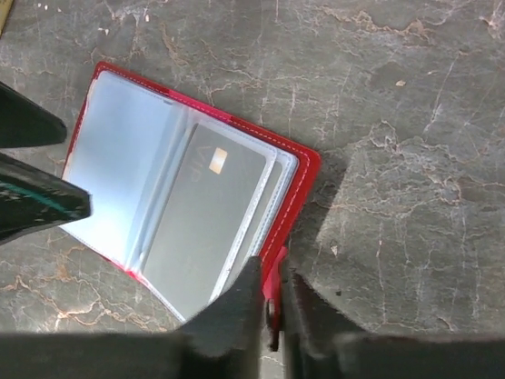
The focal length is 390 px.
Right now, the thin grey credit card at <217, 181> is 2.2 in from the gripper tips.
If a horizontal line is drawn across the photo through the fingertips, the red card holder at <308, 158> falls above it.
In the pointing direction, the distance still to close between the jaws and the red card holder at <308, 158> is 1.8 in.
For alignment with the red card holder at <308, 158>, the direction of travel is right.
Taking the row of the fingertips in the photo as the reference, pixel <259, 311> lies below it.
